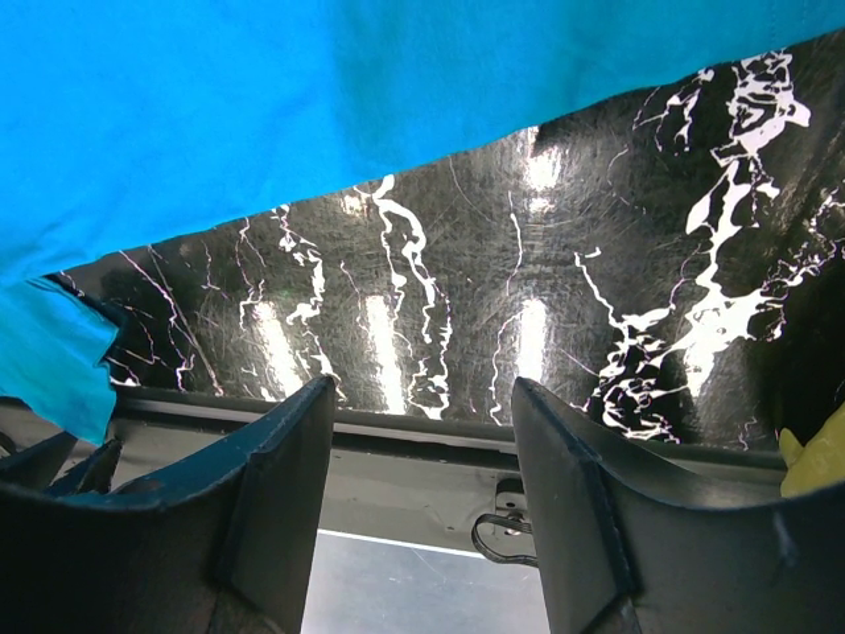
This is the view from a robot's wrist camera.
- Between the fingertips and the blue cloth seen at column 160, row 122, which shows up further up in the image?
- the blue cloth seen at column 160, row 122
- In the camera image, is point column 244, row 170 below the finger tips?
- no
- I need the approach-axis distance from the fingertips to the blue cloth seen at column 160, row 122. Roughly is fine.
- 4 inches
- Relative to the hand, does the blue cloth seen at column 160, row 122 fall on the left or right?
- left
